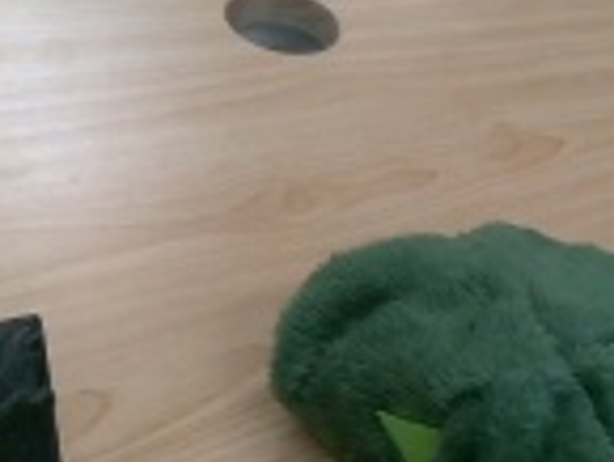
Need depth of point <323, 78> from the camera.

roughly 15.2 in

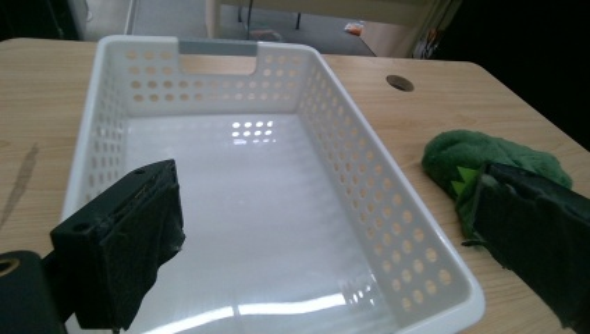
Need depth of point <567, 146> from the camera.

roughly 18.5 in

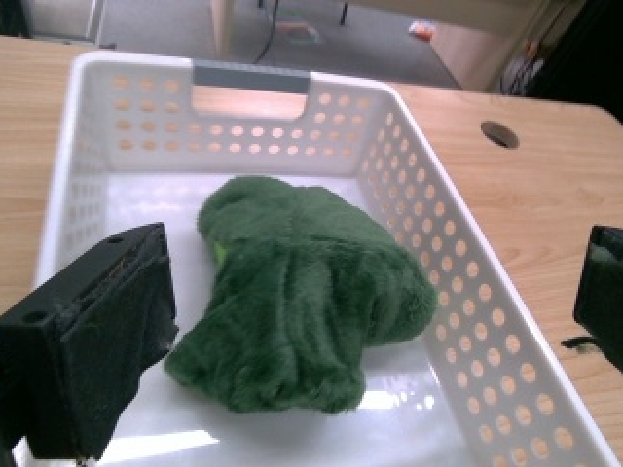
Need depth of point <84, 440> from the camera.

roughly 2.5 in

